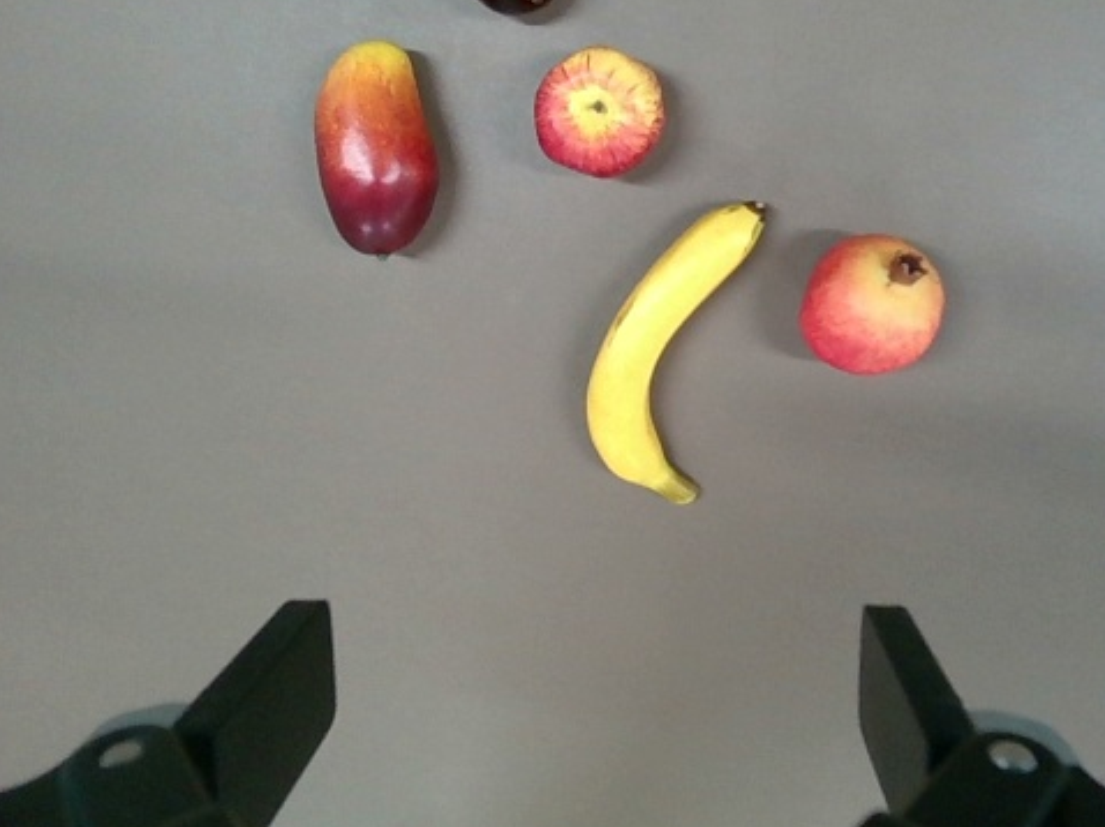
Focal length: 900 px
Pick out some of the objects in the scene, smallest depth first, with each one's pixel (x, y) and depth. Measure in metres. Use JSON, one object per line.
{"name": "red yellow apple", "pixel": [872, 303], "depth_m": 0.471}
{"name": "red yellow apple", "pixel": [599, 112], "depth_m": 0.474}
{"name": "red mango", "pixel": [377, 165], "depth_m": 0.496}
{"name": "yellow banana", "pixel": [620, 423], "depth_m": 0.534}

